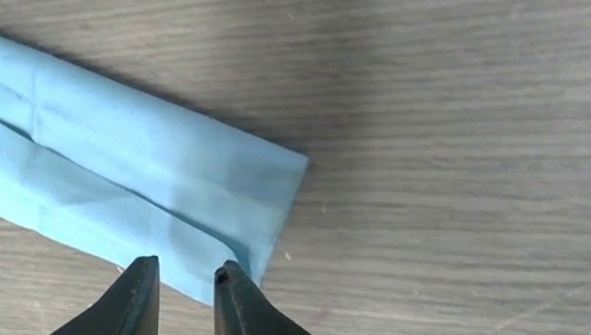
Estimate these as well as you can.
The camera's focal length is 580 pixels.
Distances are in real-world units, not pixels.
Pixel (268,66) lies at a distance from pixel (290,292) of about 0.068 m.
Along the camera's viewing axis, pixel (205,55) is 0.141 m out.
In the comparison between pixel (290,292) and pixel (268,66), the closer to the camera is pixel (268,66).
